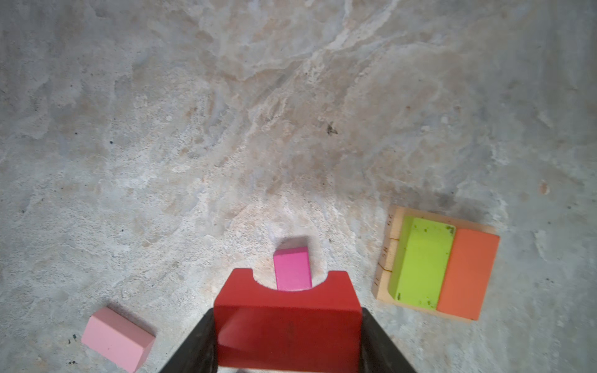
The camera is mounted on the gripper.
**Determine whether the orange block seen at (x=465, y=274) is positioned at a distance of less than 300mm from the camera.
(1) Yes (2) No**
1

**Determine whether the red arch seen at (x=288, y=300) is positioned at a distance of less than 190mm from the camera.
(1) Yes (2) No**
1

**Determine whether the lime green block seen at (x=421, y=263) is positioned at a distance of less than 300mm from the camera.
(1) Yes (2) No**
1

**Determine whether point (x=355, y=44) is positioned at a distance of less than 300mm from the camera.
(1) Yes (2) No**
1

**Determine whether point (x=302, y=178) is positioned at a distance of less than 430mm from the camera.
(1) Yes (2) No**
1

